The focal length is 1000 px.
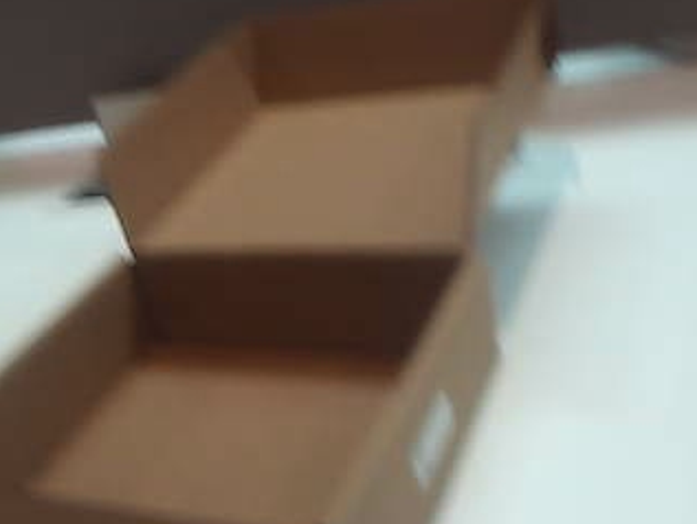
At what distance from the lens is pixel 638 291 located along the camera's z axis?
0.523 metres

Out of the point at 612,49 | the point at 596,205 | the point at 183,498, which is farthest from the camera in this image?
the point at 612,49

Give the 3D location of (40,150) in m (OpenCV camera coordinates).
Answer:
(-0.308, -0.112, 0.974)

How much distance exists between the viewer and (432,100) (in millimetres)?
622

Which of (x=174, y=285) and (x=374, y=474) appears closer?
(x=374, y=474)

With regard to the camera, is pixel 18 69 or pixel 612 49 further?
pixel 18 69

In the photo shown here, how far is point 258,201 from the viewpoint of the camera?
0.561m

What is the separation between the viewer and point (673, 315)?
0.498 m

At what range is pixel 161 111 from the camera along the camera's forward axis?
0.578m

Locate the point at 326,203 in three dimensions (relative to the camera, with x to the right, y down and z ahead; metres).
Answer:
(-0.012, -0.031, 0.540)

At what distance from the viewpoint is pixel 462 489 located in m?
0.421

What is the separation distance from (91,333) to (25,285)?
8.11 inches

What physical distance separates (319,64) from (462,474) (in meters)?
0.321

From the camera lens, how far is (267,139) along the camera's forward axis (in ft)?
2.075

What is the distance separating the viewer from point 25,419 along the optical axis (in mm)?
469

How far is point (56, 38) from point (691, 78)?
1.760ft

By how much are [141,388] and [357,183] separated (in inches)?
6.37

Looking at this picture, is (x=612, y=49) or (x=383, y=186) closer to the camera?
(x=383, y=186)

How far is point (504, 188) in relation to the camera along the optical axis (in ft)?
2.161

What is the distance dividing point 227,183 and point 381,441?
0.272 metres

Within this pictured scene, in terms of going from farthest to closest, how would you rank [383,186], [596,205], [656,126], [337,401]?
[656,126]
[596,205]
[383,186]
[337,401]

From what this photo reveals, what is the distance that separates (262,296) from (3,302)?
0.817 ft

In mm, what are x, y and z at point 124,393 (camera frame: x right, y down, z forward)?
(-121, 71, 534)
